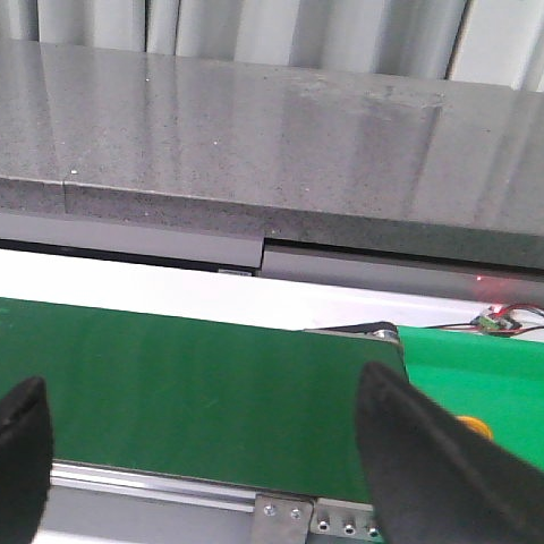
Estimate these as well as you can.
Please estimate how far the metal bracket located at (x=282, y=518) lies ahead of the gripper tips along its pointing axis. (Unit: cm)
16.4 cm

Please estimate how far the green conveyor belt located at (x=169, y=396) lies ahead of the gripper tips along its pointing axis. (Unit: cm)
23.4 cm

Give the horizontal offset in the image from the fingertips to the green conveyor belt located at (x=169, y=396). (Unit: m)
0.024 m left

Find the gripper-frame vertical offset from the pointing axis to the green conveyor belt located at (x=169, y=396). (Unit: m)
0.156 m down

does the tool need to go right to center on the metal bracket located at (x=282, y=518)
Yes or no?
yes

